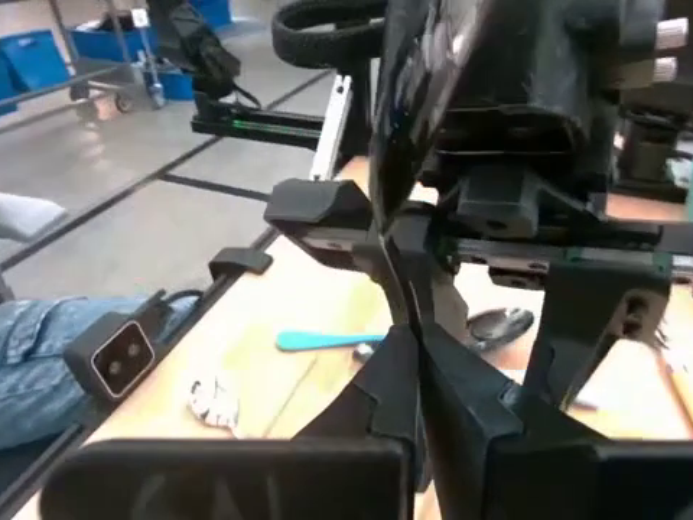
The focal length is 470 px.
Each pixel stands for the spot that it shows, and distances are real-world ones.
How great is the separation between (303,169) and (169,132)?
3.324 feet

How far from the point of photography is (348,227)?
6.82 inches

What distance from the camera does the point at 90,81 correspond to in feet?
10.055

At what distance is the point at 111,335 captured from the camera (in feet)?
1.073

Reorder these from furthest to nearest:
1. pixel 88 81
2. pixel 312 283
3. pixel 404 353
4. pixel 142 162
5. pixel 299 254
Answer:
pixel 88 81 > pixel 142 162 > pixel 299 254 > pixel 312 283 > pixel 404 353

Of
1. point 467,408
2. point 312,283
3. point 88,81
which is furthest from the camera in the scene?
point 88,81

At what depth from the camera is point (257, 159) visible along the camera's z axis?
2.451 meters

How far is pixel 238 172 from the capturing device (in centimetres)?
233.5

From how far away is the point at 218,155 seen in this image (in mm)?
2522

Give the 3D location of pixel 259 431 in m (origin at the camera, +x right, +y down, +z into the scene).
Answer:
(-0.059, 0.115, 0.317)

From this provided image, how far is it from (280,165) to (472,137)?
232.6 centimetres

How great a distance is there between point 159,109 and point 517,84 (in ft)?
11.293

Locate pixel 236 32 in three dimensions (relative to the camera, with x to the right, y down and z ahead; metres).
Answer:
(-0.924, -1.911, 3.964)

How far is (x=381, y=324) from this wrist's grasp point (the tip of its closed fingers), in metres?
0.284

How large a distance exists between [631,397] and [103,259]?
1843 mm

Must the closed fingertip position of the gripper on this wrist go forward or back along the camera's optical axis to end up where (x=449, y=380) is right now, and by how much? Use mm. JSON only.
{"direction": "back", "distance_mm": 33}

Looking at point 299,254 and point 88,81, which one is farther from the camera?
point 88,81

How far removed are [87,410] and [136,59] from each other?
10.766 ft

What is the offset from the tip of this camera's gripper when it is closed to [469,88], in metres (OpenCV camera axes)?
(0.014, -0.060, 0.002)

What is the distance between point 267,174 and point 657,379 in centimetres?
212.5

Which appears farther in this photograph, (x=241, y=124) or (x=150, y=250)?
(x=150, y=250)

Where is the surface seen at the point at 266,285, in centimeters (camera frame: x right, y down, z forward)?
(-7.4, 2.4, 44.1)

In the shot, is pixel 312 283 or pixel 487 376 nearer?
pixel 487 376

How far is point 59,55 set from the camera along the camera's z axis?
107.59 inches

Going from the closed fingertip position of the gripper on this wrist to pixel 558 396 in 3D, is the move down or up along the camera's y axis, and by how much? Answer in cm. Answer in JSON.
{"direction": "down", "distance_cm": 2.0}

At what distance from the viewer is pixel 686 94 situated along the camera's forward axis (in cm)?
45.0

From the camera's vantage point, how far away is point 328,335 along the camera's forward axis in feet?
1.249
